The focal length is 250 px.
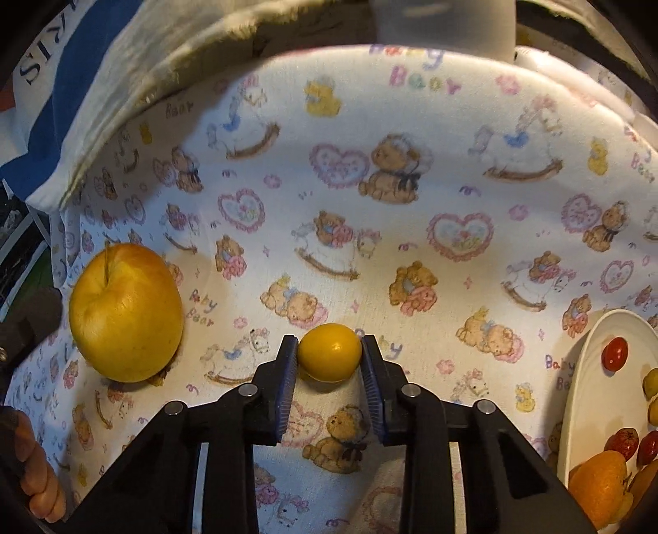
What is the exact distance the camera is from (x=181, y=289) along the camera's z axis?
0.186 metres

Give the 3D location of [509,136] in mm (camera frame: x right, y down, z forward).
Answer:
(73, -58, 71)

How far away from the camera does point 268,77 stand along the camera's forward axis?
0.277ft

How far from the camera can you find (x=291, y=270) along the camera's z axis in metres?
0.167

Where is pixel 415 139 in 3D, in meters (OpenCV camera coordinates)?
(0.036, -0.057, 0.089)

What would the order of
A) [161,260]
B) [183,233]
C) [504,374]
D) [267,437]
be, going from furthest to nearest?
[183,233]
[161,260]
[504,374]
[267,437]

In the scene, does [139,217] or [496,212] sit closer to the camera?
[496,212]

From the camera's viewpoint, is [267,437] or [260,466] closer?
[267,437]

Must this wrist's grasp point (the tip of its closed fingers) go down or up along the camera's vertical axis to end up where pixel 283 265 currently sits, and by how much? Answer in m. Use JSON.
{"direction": "up", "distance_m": 0.044}

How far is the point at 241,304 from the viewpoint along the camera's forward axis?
0.170 metres

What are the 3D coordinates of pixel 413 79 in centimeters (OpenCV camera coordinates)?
(3.2, -7.6, 7.0)

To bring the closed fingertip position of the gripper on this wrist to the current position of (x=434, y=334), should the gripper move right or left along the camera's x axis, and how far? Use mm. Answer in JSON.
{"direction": "right", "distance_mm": 61}

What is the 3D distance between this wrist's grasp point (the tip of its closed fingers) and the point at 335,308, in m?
0.033

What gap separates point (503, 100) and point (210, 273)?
21.4cm

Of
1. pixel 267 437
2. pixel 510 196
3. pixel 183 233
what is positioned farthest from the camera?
pixel 183 233

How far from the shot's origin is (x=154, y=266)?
0.404 ft

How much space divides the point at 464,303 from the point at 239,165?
0.508ft

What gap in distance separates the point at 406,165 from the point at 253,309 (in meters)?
0.130

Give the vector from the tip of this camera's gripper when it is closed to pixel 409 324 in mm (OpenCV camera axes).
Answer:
(47, -8, 15)

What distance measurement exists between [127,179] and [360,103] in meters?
0.205

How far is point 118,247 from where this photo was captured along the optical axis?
0.380 feet

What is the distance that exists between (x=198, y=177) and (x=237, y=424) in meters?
0.145

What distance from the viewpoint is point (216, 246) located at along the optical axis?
17.8cm

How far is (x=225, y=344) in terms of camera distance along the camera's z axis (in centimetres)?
15.0

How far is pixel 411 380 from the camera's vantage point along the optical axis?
0.403 ft

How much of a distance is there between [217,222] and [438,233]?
143 mm
